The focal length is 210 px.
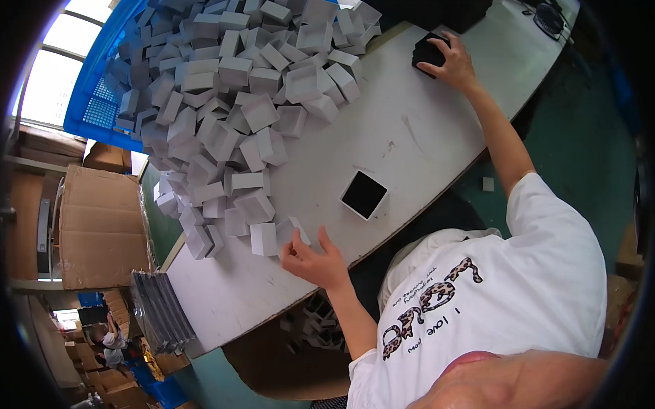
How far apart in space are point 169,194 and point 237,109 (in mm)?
447

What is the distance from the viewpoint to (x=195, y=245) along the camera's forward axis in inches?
21.48

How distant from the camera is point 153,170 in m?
0.85

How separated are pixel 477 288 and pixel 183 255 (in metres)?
0.87

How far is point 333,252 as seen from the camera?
40.4 centimetres

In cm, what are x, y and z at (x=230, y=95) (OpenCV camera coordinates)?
(-28.4, -31.9, 51.7)

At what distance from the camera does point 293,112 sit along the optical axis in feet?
1.80

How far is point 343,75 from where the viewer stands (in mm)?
413

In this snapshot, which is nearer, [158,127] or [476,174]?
[158,127]

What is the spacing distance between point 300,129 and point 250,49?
25.3 centimetres

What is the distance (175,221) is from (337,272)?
2.307 ft

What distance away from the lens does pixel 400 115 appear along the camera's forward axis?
445 mm

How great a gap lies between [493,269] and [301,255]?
1.035 feet

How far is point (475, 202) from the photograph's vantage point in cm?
102.5

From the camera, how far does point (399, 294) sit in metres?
0.34

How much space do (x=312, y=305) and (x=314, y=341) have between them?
266 millimetres

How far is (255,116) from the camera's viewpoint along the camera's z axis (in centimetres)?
47.1

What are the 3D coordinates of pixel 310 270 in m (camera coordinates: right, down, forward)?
(-0.031, 0.122, 0.381)

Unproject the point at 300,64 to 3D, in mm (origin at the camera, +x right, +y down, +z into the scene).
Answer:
(-64, -337, 426)
